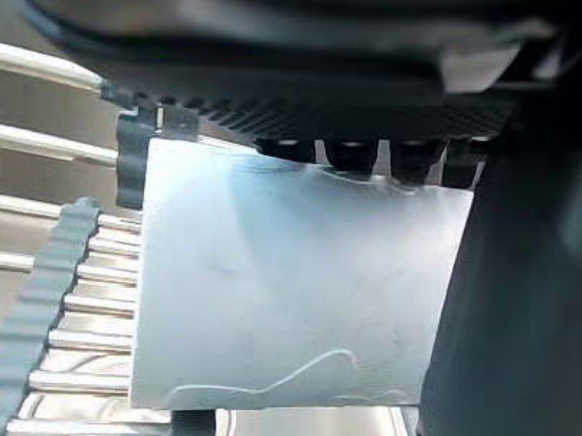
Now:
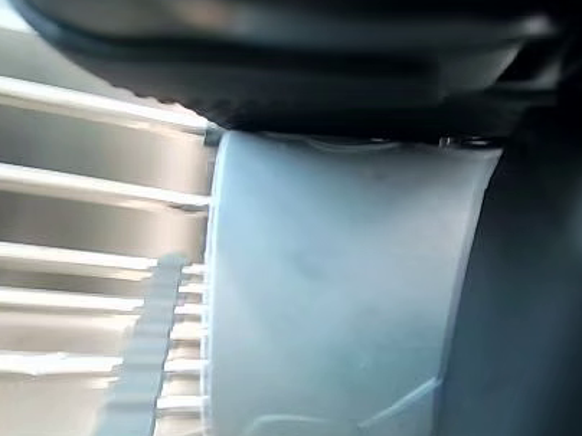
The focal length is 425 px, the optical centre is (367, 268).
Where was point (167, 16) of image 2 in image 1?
on the gripper
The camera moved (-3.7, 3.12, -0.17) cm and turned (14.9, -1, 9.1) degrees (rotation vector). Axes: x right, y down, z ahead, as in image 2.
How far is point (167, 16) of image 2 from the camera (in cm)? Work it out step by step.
Same point in image 1: it moves with the camera, so can't triangulate
Depth by eye ≈ 4.6 cm
